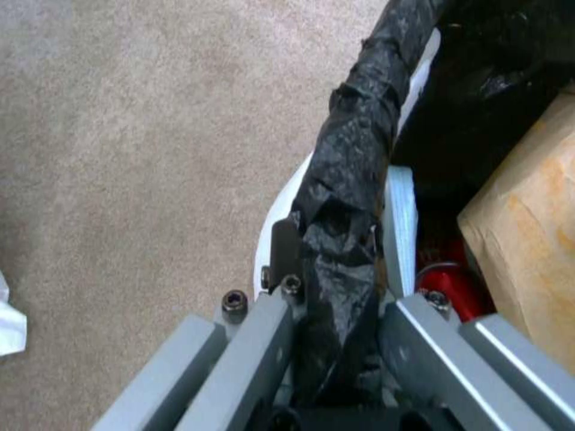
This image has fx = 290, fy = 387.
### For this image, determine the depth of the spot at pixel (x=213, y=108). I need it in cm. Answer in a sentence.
Seen from the camera, the spot at pixel (x=213, y=108) lies at a depth of 47.2 centimetres.

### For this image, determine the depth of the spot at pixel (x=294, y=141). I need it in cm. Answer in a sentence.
Seen from the camera, the spot at pixel (x=294, y=141) lies at a depth of 48.1 centimetres.

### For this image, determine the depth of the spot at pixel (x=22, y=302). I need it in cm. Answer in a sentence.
Seen from the camera, the spot at pixel (x=22, y=302) lies at a depth of 32.7 centimetres.

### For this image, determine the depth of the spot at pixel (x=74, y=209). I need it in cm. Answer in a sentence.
Seen from the camera, the spot at pixel (x=74, y=209) lies at a depth of 37.4 centimetres.

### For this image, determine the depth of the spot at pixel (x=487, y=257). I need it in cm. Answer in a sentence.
Seen from the camera, the spot at pixel (x=487, y=257) lies at a depth of 15.1 centimetres.

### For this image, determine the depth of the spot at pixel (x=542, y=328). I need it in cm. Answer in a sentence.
Seen from the camera, the spot at pixel (x=542, y=328) lies at a depth of 13.4 centimetres.

